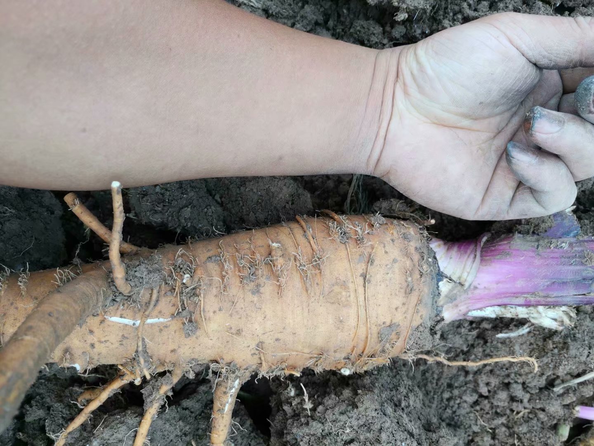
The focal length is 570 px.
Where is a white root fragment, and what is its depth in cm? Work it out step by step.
Pixel: (531, 314)
Edge pixels: (468, 312), (573, 318)
Span in the image = sqrt((573 - 468)^2 + (318 - 312)^2) = 105 px
Real span ≈ 5.3 cm
Depth = focal length * real span / span in the image = 570 * 5.3 / 105 = 28.8 cm
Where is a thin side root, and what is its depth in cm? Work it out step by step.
Pixel: (476, 363)
Edge pixels: (405, 358), (537, 363)
Span in the image = sqrt((537 - 405)^2 + (363 - 358)^2) = 132 px
Real span ≈ 6.6 cm
Depth = focal length * real span / span in the image = 570 * 6.6 / 132 = 28.5 cm
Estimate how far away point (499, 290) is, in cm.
27.8
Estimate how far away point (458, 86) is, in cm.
25.4
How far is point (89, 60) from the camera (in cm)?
20.9
